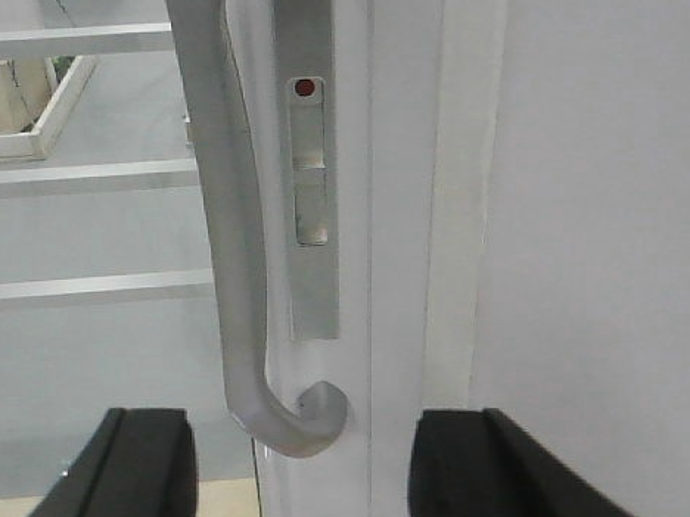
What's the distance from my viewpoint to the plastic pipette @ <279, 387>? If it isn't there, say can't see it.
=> can't see it
